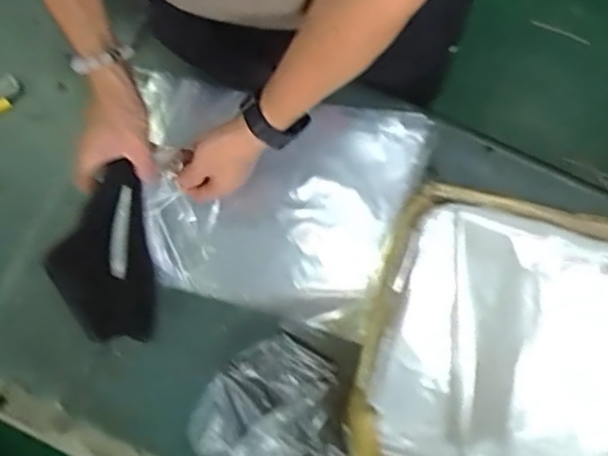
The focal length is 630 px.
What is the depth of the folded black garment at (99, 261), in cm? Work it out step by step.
Edges: (113, 160), (141, 341)
Physical span ≈ 18.6 cm
Apparent span = sqrt((141 - 113)^2 + (341 - 160)^2) = 183 px
Depth = focal length * physical span / apparent span = 630 * 18.6 / 183 = 64.0 cm
